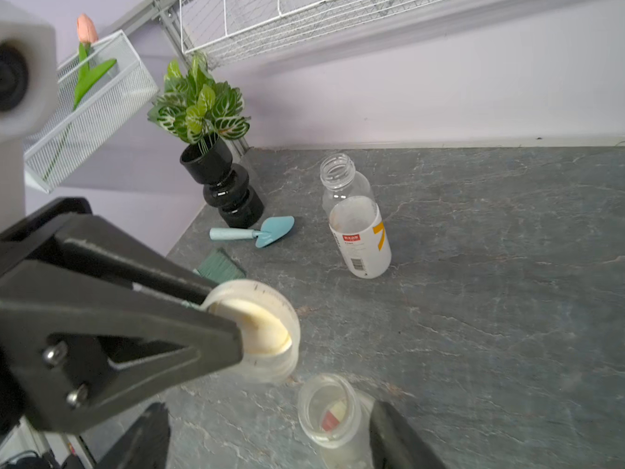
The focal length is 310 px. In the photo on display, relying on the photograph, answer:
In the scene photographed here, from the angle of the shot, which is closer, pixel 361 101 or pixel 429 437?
pixel 429 437

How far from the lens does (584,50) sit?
0.451 meters

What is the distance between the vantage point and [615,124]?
19.54 inches

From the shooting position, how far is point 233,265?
0.593 meters

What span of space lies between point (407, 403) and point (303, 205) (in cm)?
38.5

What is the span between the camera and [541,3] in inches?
17.20

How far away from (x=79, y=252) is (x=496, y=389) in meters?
0.396

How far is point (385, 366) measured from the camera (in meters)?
0.399

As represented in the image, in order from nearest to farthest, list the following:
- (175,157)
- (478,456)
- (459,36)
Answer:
(478,456), (459,36), (175,157)

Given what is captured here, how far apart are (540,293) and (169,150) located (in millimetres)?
728

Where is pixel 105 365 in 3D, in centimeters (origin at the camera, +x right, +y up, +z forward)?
(-7.4, -4.4, 10.1)

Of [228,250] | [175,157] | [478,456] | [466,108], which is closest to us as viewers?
[478,456]

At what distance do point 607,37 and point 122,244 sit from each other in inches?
22.47

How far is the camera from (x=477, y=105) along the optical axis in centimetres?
55.4

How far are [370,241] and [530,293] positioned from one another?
187mm

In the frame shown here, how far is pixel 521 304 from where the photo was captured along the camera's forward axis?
0.400m

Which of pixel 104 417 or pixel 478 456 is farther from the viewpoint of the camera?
pixel 478 456

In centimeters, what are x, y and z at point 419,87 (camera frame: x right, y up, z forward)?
(17.4, 23.2, 57.4)

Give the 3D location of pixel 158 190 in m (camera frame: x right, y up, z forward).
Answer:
(-0.370, 0.100, 0.709)

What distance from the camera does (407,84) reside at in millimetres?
578

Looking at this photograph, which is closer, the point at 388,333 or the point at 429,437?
the point at 429,437

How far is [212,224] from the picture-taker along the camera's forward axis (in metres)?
0.718

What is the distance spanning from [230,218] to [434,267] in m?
0.388
